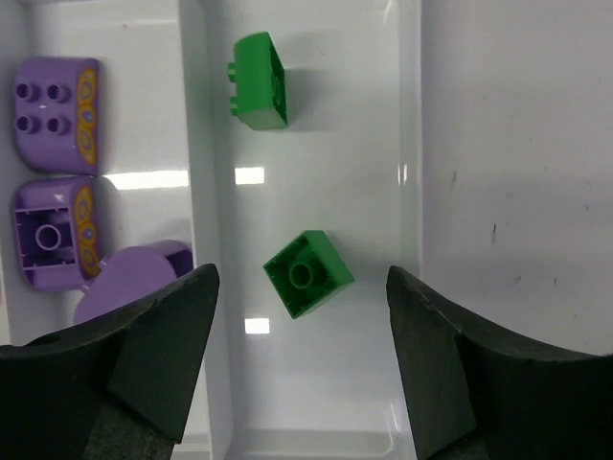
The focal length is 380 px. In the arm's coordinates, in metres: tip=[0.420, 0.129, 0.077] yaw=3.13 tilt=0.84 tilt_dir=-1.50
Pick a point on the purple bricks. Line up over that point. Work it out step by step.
Purple bricks: pixel (56, 183)
Going straight down, the gripper lands at: (310, 262)
Gap right in the picture: about -0.132 m
Gap up in the picture: about 0.039 m
Picture right, in the arm's axes = (cos(yaw), sin(yaw)) = (cos(3.13), sin(3.13)) = (-1.000, 0.012)
Picture up, in the arm's axes = (-sin(yaw), cos(yaw)) = (-0.012, -1.000)
Move = gap right * picture right + gap up * picture up = -0.132 * (-1.000, 0.012) + 0.039 * (-0.012, -1.000) = (0.132, -0.041) m
Goal = tip + move = (0.420, 0.129) + (0.132, -0.041) = (0.552, 0.088) m
Distance to move = sqrt(0.132^2 + (-0.041)^2) = 0.138 m
Lined up before moving (within 0.02 m)? 0.138 >= 0.02, so no
